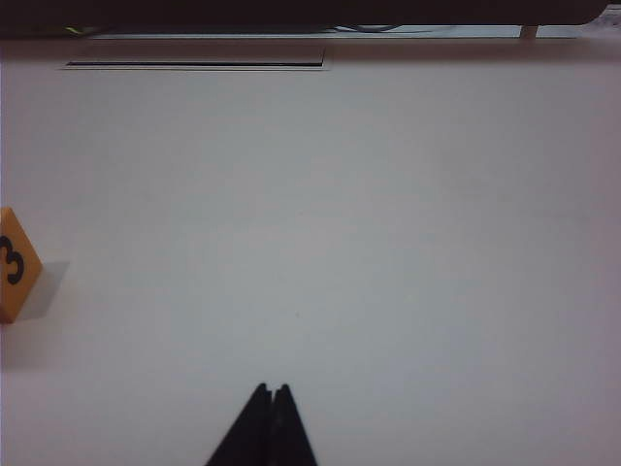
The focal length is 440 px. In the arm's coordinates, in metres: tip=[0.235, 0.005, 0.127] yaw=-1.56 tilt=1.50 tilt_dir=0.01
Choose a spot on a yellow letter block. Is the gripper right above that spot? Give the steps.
Yellow letter block: at (16, 263)
Spot straight below the gripper: below the picture
Error right in the picture ≈ -0.174 m
Error up in the picture ≈ 0.144 m
Picture right, in the arm's axes = (cos(yaw), sin(yaw)) = (cos(-1.56), sin(-1.56)) = (0.011, -1.000)
Picture up, in the arm's axes = (-sin(yaw), cos(yaw)) = (1.000, 0.011)
Move = error right × picture right + error up × picture up = -0.174 × (0.011, -1.000) + 0.144 × (1.000, 0.011) = (0.142, 0.176) m
Goal = tip + move = (0.235, 0.005) + (0.142, 0.176) = (0.377, 0.181) m
Distance to move = √(0.142² + 0.176²) = 0.226 m
Lined up (within 0.02 m)? 0.226 ≥ 0.02, so no
